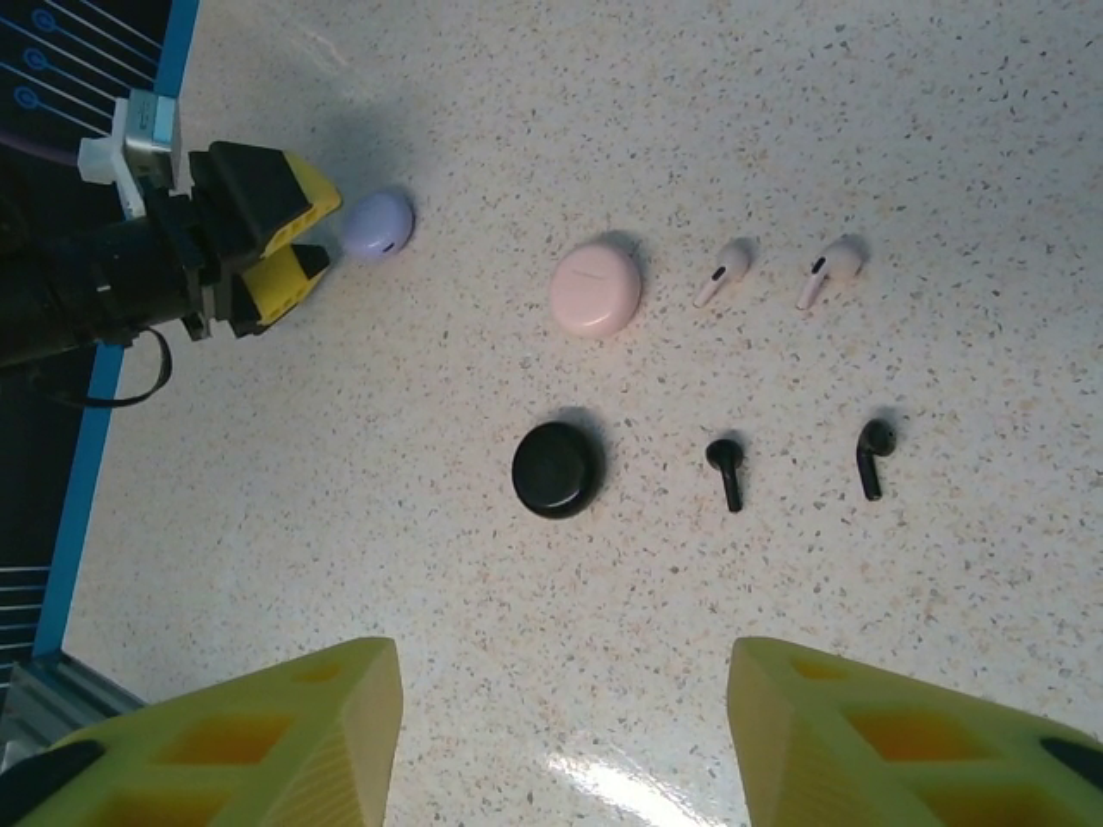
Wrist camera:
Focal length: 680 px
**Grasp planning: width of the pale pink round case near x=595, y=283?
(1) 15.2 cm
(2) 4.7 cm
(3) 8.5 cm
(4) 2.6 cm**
(2)

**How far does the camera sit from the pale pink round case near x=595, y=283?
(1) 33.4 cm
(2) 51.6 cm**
(1)

